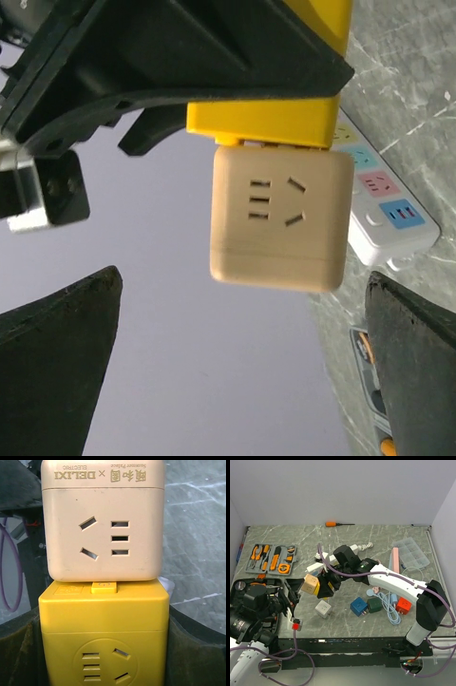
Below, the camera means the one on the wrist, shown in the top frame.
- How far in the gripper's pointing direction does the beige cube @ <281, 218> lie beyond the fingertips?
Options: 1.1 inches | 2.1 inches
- 1.1 inches
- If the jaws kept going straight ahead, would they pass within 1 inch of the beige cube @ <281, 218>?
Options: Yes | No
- Yes
